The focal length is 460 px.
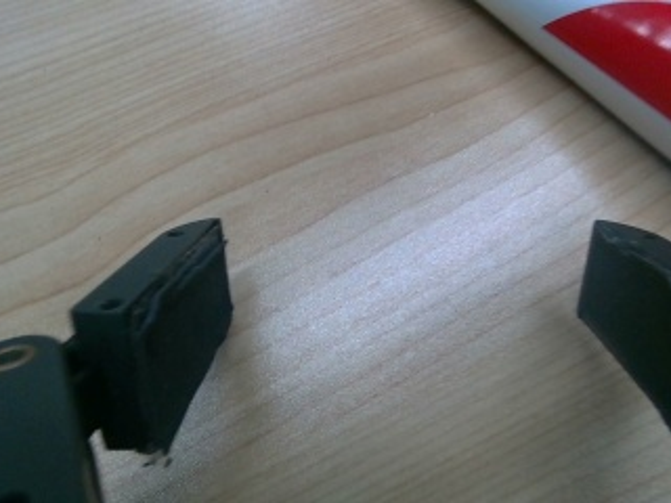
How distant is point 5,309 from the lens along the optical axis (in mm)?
114

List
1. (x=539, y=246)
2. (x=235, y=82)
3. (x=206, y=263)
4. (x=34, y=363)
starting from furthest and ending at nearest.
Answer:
(x=235, y=82) → (x=539, y=246) → (x=206, y=263) → (x=34, y=363)

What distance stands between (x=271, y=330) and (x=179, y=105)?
7.1 cm

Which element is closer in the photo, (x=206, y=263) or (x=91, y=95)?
(x=206, y=263)

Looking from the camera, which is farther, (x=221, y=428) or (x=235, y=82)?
(x=235, y=82)

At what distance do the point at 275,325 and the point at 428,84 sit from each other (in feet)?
0.266

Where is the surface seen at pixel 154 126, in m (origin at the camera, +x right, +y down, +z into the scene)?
(-0.050, -0.035, 0.131)

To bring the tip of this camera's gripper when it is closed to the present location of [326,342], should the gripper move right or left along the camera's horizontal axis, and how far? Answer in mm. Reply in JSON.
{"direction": "left", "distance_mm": 22}

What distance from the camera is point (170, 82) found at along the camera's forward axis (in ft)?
0.446

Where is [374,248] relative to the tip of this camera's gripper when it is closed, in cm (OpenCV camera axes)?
(-1.0, -0.3, 0.4)

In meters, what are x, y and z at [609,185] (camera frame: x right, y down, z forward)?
(0.074, -0.018, 0.116)

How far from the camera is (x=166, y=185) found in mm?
124

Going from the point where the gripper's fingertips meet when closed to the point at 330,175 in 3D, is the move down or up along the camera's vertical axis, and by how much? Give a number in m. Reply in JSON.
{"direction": "up", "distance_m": 0.022}

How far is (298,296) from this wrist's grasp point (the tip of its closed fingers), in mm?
30

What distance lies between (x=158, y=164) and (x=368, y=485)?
0.095 meters

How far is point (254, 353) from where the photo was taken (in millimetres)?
107

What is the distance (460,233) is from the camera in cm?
11.4

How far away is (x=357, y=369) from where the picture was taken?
0.340ft

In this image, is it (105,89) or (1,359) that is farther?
(105,89)

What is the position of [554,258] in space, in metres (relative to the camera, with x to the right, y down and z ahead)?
(0.055, 0.002, 0.110)

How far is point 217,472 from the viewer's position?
3.86 inches

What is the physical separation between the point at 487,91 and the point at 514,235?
0.151ft

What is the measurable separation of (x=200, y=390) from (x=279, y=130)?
0.230ft

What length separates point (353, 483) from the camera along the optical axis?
0.095 metres

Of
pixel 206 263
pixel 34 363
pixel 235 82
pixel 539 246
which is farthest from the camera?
pixel 235 82

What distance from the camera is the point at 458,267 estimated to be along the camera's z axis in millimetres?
111

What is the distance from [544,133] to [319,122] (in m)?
0.063
